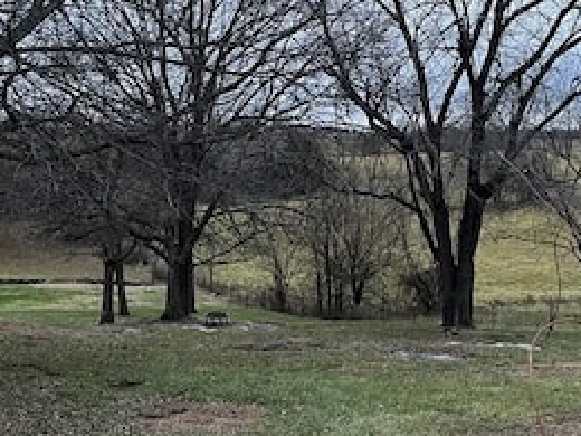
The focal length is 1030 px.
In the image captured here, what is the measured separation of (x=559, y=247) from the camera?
1641mm

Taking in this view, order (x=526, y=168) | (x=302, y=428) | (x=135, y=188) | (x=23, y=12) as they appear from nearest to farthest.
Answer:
(x=526, y=168) → (x=302, y=428) → (x=23, y=12) → (x=135, y=188)

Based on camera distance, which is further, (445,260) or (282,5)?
(445,260)

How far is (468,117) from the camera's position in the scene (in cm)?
1532

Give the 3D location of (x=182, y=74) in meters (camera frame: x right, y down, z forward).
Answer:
(-1.55, -2.07, 15.05)

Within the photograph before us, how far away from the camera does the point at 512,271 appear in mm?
24913

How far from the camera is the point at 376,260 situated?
2251cm

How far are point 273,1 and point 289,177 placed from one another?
313 cm

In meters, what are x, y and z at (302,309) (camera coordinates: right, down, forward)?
(0.29, 2.04, 23.03)

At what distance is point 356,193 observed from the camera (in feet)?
55.6

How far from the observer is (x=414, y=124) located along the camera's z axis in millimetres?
15423

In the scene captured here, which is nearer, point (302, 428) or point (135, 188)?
point (302, 428)

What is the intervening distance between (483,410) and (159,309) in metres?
16.4

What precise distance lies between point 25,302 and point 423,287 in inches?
371

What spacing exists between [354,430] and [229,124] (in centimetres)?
385

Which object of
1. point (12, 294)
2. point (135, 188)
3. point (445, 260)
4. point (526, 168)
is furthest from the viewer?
point (12, 294)

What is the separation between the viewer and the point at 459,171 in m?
16.1

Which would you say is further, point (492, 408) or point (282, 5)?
point (282, 5)

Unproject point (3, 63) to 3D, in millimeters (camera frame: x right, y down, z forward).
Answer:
(-2443, -1322, 9034)

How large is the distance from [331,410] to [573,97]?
8.88 meters

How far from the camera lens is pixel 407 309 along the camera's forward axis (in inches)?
884

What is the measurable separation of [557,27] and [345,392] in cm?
857

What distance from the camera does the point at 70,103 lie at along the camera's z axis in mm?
8061
